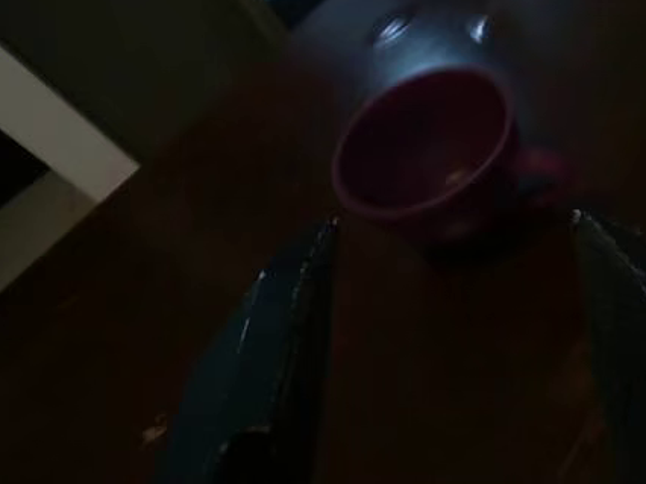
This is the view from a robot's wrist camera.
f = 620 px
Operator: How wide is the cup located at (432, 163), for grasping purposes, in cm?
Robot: about 8.5 cm
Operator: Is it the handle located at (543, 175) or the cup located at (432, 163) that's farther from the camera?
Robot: the cup
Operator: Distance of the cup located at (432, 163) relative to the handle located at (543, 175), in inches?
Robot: about 2.9 in
